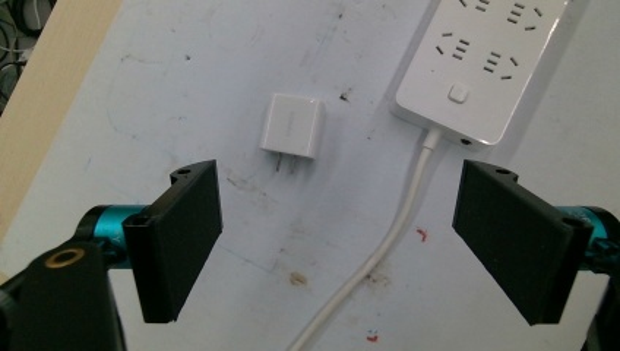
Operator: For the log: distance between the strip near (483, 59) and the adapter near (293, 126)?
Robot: 156 mm.
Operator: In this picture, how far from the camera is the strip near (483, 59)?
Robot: 241 mm.
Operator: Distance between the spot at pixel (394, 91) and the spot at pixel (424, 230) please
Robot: 121 mm.
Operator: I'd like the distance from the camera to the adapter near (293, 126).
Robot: 264 mm.
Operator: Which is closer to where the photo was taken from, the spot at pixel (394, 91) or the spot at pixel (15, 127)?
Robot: The spot at pixel (394, 91).
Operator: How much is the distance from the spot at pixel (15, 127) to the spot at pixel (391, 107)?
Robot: 371 mm.
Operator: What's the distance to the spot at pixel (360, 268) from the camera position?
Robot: 266 mm.
